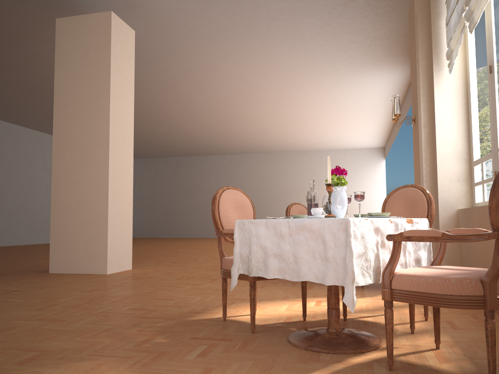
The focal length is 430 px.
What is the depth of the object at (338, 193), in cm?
241.8
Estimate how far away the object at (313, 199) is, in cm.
247.3
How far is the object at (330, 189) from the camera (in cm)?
224.5
